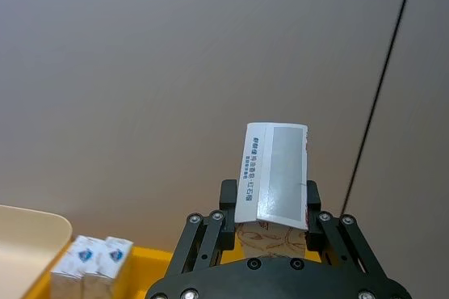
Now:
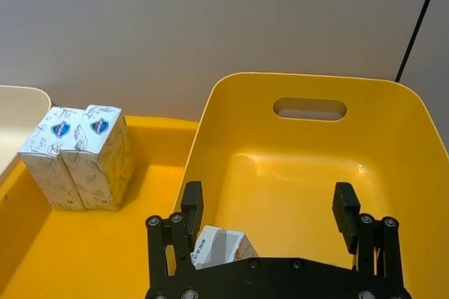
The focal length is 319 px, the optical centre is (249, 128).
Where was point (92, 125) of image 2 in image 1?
[110, 254]
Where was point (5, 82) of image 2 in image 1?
[35, 207]
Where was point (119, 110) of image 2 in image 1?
[131, 243]
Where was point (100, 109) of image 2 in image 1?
[117, 241]
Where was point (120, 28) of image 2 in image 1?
[144, 183]
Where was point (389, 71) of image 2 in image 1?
hidden
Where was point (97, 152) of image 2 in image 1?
[113, 277]
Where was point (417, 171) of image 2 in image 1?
out of view
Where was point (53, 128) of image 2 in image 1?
[80, 254]
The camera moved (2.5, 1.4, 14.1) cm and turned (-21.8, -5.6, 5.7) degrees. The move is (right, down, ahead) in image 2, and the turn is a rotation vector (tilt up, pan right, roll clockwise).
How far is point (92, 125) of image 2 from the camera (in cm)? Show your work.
Same point in image 1: (110, 254)
Lens distortion: small
With the camera's turn undone = (110, 254) rotated by (21.8, 5.6, -5.7) degrees = (161, 135)
Shift in x = 161 − 92 = 69 px
Pixels from centre = 161 − 249 = -88 px
Depth = (focal length × move right − pixels from centre × move ahead) / shift = (319 × 2.5 − (-88) × 14.1) / 69 = (797.5 − (-1240.8)) / 69 = 2038.3 / 69 = 29.5 cm
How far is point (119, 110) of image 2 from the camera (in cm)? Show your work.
Same point in image 1: (131, 243)
Lens distortion: small
With the camera's turn undone = (131, 243) rotated by (21.8, 5.6, -5.7) degrees = (177, 124)
Shift in x = 177 − 119 = 58 px
Pixels from centre = 177 − 249 = -72 px
Depth = (focal length × move right − pixels from centre × move ahead) / shift = (319 × 2.5 − (-72) × 14.1) / 58 = (797.5 − (-1015.2)) / 58 = 1812.7 / 58 = 31.3 cm
